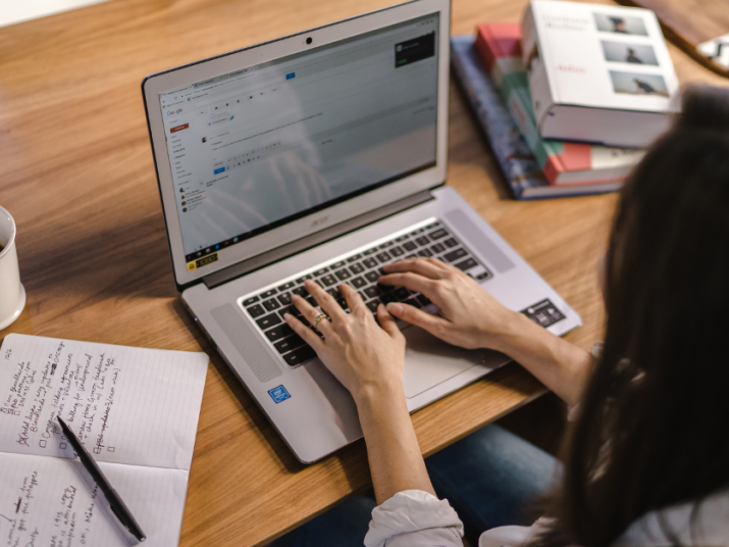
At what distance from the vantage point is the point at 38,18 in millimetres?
1230

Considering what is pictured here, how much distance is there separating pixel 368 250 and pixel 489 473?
37 centimetres

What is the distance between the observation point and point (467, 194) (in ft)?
3.49

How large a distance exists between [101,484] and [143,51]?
2.66 ft

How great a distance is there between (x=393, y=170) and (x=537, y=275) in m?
0.25

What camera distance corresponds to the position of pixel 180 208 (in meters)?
0.81

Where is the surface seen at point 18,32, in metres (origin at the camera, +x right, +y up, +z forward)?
(-0.62, 0.43, 1.20)

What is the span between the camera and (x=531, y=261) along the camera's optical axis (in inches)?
38.6

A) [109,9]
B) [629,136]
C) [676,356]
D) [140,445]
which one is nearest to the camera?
[676,356]

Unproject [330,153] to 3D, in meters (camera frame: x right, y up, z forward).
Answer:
(-0.04, 0.16, 0.89)

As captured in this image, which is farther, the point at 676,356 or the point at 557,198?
the point at 557,198

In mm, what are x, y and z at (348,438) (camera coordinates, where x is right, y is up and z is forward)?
(-18, -182, 751)

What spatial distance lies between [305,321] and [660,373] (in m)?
0.45

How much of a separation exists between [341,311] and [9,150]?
1.94ft

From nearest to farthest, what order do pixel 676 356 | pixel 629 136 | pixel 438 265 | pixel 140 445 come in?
pixel 676 356 → pixel 140 445 → pixel 438 265 → pixel 629 136

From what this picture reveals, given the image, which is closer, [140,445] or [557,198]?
[140,445]

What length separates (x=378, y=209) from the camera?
39.1 inches

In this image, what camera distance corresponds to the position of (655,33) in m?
1.17

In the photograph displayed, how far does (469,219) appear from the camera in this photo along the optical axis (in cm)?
100

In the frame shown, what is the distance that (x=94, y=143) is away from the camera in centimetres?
105

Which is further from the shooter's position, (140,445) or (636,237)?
(140,445)

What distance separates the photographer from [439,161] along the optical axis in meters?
1.01

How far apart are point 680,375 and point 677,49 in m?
1.03
